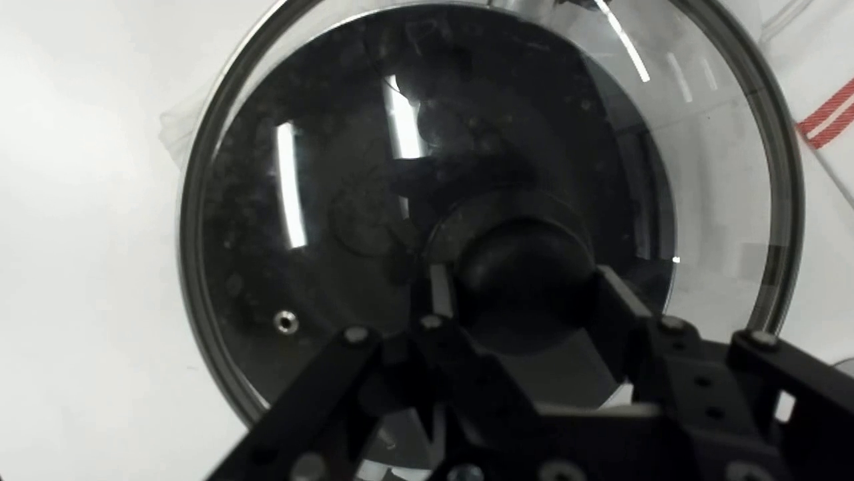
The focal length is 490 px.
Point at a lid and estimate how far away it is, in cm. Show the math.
Position in the image: (422, 124)
Opposite edges: (180, 226), (790, 121)
Size in the image = sqrt((790 - 180)^2 + (226 - 121)^2) = 619 px
Physical size ≈ 25.8 cm
Distance from the camera = focal length * physical size / size in the image = 490 * 25.8 / 619 = 20.4 cm
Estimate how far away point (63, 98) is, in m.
0.35
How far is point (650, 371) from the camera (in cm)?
12.4
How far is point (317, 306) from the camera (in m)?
0.21
